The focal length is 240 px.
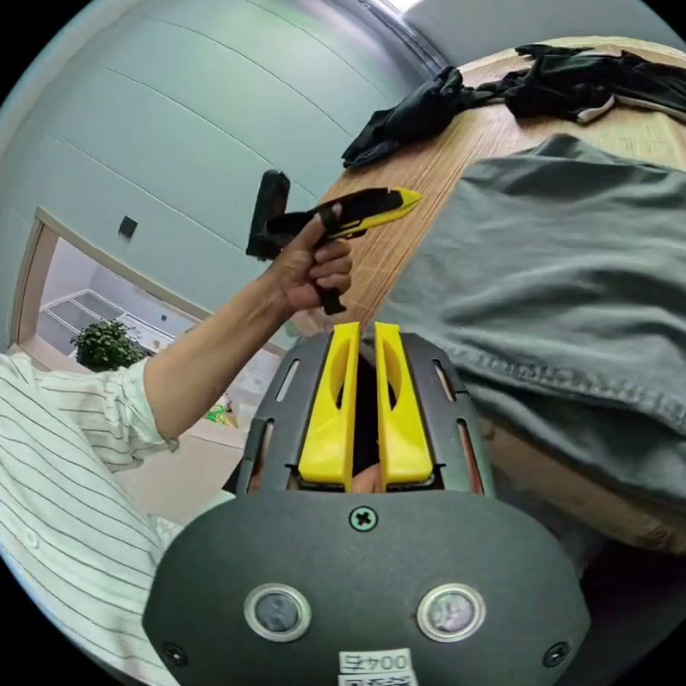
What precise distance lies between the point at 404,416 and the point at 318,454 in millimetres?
29

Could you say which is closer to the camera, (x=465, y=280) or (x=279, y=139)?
(x=465, y=280)

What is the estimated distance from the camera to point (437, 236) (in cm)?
27.4

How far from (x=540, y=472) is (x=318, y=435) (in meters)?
0.194

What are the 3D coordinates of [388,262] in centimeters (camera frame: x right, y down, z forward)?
(7.3, -13.2, 37.3)

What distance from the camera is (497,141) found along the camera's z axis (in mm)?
288

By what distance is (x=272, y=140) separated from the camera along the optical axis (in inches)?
46.93

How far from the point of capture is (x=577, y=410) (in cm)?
10.3

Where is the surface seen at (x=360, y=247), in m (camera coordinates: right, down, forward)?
(0.034, -0.199, 0.476)

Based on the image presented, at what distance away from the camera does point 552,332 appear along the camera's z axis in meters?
0.140

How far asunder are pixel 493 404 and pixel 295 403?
15.3 cm

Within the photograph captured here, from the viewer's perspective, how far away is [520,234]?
195 millimetres

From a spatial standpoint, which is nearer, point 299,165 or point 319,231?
point 319,231

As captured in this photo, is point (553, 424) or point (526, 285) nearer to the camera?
point (553, 424)

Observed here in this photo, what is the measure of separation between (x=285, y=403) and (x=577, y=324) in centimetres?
20.0

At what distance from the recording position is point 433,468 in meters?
0.060

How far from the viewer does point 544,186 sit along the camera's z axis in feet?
0.570

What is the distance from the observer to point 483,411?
171 mm

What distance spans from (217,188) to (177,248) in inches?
16.97

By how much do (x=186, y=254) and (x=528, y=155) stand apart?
5.346 feet

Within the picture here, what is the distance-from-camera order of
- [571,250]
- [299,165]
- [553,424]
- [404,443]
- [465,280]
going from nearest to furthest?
[404,443] → [553,424] → [571,250] → [465,280] → [299,165]

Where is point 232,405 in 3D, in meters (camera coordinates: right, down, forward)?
(-1.291, 0.727, 2.601)

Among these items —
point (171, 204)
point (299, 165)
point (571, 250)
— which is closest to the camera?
point (571, 250)
